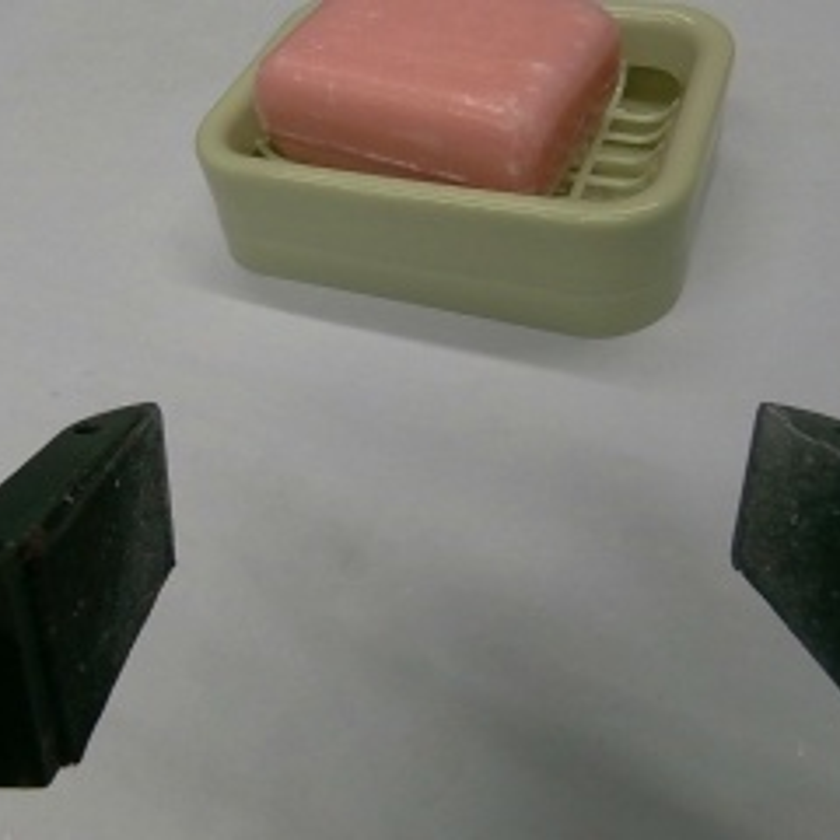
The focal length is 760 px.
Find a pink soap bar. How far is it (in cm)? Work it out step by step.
Location: (449, 92)
Edge pixels: (257, 96), (607, 96)
Size in the image = 607 - 257 = 350 px
True size ≈ 8.3 cm
Depth = focal length × true size / size in the image = 760 × 8.3 / 350 = 18.0 cm
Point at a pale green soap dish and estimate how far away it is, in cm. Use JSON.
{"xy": [565, 260], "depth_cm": 16.2}
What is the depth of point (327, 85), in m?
0.176
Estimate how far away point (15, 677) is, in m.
0.066
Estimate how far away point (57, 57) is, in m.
0.294
